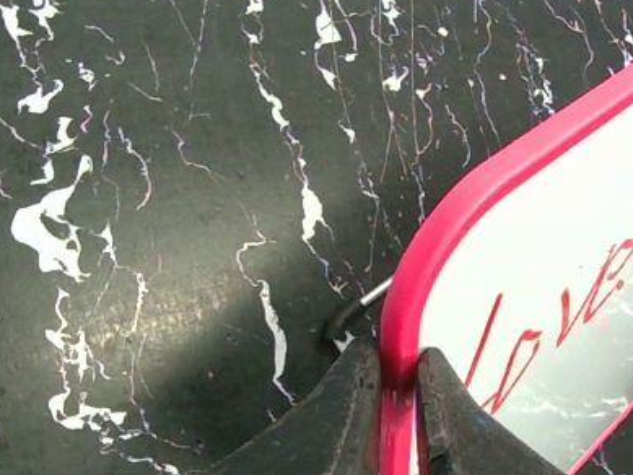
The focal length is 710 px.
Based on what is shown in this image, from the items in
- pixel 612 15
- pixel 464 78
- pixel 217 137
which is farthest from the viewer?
pixel 612 15

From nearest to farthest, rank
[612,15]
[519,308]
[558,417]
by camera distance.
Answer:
[519,308] → [558,417] → [612,15]

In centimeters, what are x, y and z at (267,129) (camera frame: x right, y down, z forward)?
(-2.4, -5.6, 37.6)

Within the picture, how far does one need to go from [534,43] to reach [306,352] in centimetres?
26.7

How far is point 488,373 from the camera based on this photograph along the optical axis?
0.583ft

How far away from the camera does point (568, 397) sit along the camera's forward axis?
10.02 inches

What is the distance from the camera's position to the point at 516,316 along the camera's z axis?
0.168 meters

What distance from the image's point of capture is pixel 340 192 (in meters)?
0.383

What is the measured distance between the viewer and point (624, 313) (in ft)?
0.808

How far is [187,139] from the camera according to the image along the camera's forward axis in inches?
14.12

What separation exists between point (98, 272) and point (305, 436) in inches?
10.03

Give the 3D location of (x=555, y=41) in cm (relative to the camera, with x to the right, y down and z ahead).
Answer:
(16.5, -13.5, 47.4)

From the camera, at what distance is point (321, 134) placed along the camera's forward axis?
1.271 feet

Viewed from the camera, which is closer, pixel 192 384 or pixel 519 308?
pixel 519 308

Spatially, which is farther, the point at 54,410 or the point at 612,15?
the point at 612,15

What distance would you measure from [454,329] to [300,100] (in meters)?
0.263

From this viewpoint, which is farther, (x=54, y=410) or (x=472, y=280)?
(x=54, y=410)

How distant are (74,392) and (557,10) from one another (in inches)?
15.42

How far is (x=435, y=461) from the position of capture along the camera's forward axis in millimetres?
84

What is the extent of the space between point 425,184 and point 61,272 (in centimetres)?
19.8

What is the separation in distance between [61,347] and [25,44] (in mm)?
139

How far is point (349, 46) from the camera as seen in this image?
40.9 cm

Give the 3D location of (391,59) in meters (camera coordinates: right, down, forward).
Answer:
(0.045, -0.104, 0.417)
